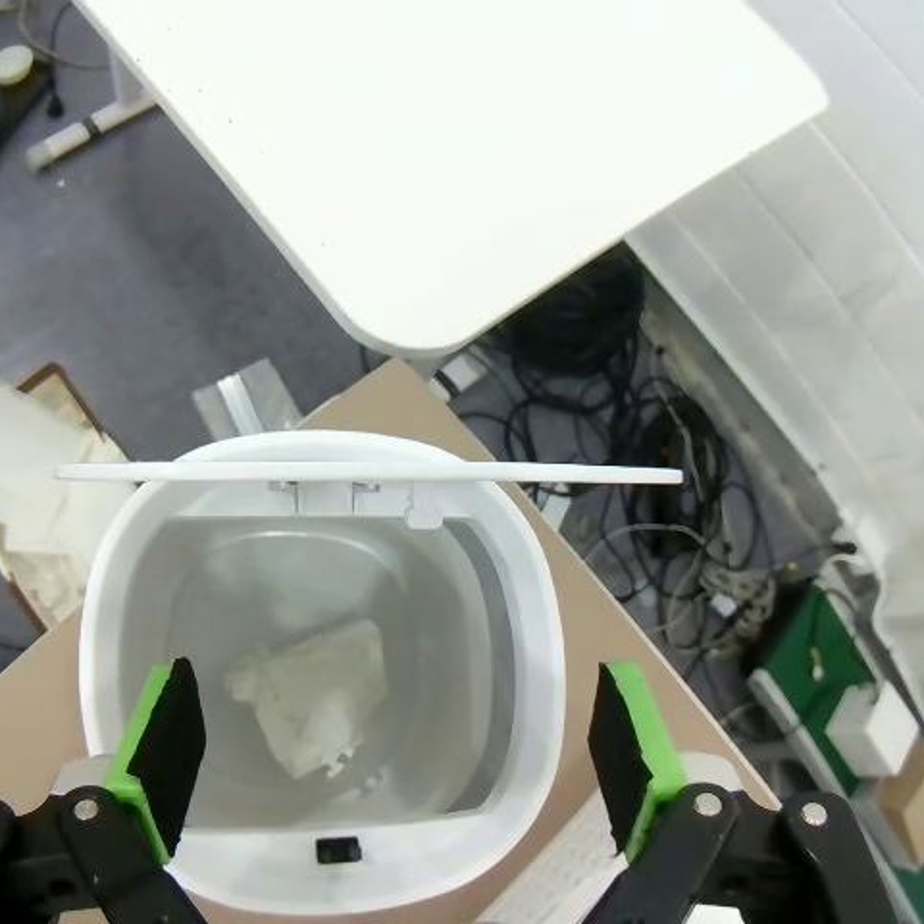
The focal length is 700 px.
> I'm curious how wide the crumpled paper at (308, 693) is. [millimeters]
59 mm
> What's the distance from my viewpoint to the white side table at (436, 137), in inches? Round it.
16 in
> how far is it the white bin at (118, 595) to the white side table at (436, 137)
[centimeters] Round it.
34 cm
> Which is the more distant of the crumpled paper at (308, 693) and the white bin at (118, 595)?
the crumpled paper
